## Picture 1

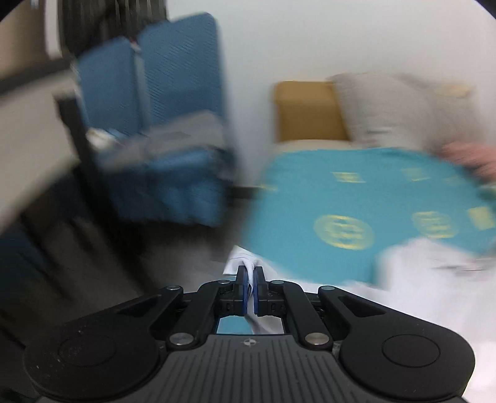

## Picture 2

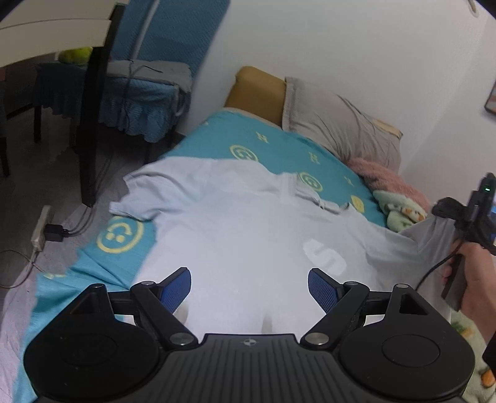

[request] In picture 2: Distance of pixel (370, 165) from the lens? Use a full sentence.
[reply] The distance between the camera and pixel (370, 165) comes out to 86.6 cm.
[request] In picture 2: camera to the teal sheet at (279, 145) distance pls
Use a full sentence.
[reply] The photo places the teal sheet at (279, 145) at a depth of 72.2 cm.
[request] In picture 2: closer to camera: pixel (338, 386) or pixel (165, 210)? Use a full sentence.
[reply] Pixel (338, 386) and pixel (165, 210) differ in depth, and the closer of them is pixel (338, 386).
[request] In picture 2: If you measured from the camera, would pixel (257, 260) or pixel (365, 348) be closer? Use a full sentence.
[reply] Comparing pixel (257, 260) with pixel (365, 348), the nearer to the camera is pixel (365, 348).
